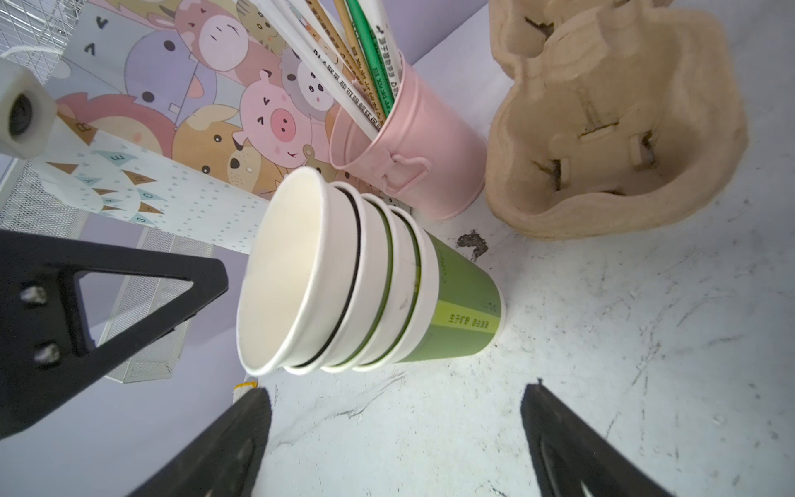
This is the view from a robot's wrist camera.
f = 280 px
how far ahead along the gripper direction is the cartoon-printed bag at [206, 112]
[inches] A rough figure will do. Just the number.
5
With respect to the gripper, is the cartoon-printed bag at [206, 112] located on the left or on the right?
left
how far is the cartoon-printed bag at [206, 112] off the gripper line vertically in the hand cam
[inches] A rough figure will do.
up by 3
